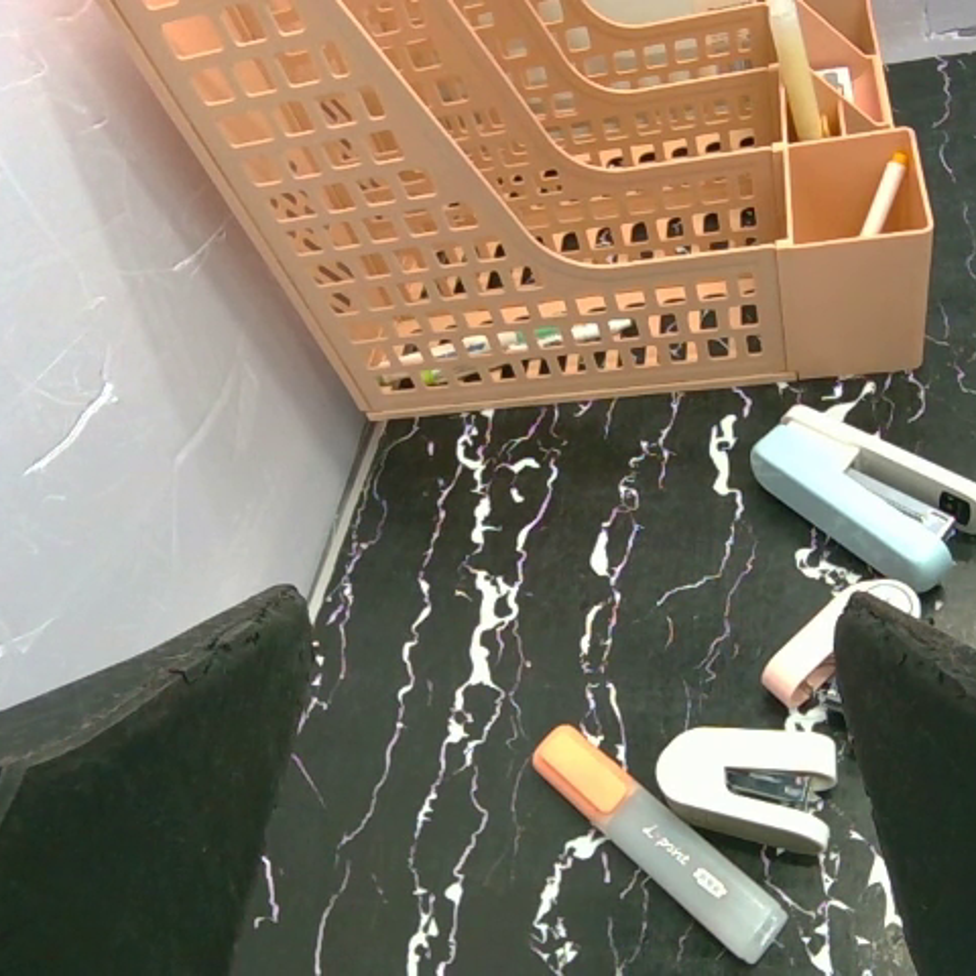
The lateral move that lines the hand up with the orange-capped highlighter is 5.1 centimetres right.
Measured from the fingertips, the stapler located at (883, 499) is 27.4 centimetres away.
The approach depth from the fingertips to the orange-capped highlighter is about 1.1 centimetres.
